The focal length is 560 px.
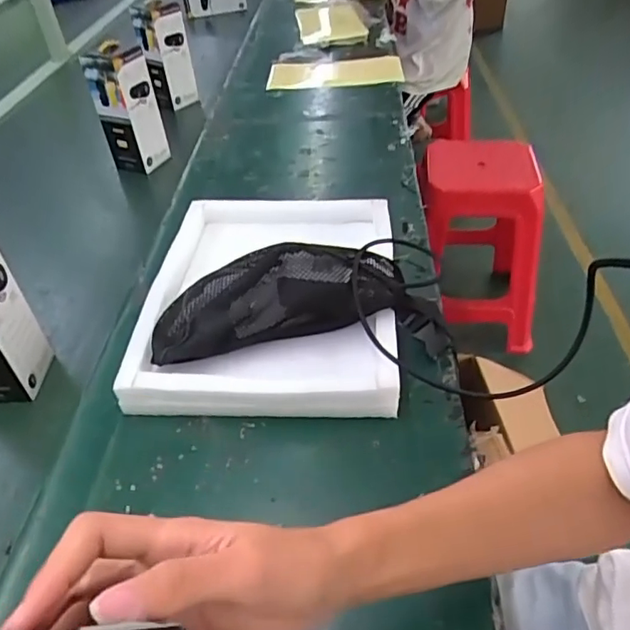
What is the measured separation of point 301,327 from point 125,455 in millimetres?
221

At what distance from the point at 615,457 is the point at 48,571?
0.35m

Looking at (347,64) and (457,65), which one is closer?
(347,64)

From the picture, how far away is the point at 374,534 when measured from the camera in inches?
12.23

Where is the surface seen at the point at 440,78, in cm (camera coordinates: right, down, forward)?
(44.5, -83.5, 197.5)

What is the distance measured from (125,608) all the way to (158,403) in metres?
0.36

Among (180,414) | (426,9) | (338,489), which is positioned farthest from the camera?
(426,9)

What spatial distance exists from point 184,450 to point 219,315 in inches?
5.63

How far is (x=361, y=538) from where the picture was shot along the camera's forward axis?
0.30 metres

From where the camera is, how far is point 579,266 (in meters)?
2.49

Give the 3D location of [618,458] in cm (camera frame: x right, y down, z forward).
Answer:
(20.8, 9.9, 38.4)

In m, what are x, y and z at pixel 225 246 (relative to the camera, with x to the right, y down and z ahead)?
(-0.138, -0.106, 0.860)

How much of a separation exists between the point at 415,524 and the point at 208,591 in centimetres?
13.9

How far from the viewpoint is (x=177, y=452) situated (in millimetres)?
550

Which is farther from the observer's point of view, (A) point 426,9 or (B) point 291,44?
(A) point 426,9

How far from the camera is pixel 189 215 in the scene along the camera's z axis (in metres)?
0.83

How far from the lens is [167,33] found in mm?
1247

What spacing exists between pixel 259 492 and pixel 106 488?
0.14 meters

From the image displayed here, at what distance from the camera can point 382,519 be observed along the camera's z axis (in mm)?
327

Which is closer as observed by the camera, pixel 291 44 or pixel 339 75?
pixel 339 75

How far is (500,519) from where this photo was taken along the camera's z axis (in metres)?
0.36

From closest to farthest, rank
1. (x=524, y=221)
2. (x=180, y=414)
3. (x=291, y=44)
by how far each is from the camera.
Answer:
(x=180, y=414) < (x=524, y=221) < (x=291, y=44)

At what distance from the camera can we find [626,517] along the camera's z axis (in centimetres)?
38.6
